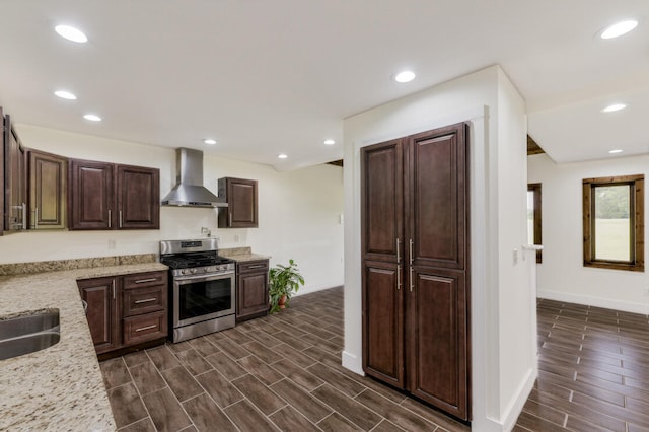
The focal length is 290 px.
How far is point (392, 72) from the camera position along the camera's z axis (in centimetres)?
207

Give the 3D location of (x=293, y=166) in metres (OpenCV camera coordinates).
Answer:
(-0.56, -0.89, 5.22)

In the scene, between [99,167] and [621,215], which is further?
[621,215]

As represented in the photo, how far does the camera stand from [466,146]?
204 cm

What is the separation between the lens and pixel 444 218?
2.15 metres

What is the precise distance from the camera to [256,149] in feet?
14.0

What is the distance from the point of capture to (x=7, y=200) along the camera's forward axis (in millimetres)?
1921

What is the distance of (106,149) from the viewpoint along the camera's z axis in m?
3.66

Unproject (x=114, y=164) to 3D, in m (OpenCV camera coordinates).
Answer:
(-2.53, -0.62, 3.48)

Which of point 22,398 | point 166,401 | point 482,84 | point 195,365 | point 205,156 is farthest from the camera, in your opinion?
point 205,156

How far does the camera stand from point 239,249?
190 inches

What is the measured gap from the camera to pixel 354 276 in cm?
285

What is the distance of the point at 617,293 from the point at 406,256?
4.83 m

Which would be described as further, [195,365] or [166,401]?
[195,365]

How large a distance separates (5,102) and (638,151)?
7.70 meters

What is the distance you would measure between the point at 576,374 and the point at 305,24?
3.79 m

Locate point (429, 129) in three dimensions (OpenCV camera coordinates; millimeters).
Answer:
(821, -678, 2262)

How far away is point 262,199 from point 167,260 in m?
1.89

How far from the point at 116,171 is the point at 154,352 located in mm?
2171

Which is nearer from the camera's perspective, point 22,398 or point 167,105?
point 22,398

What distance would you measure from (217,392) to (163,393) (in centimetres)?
46

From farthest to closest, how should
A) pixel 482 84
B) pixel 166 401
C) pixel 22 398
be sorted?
pixel 166 401, pixel 482 84, pixel 22 398

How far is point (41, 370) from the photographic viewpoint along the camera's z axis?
3.40ft
